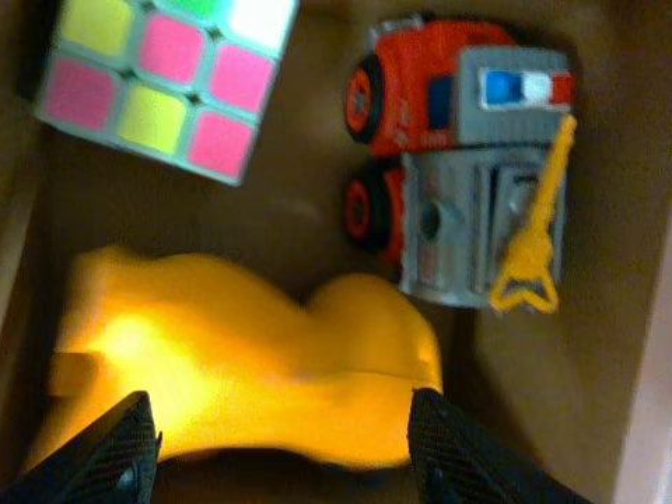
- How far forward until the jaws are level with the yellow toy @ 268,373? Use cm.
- 3.3 centimeters
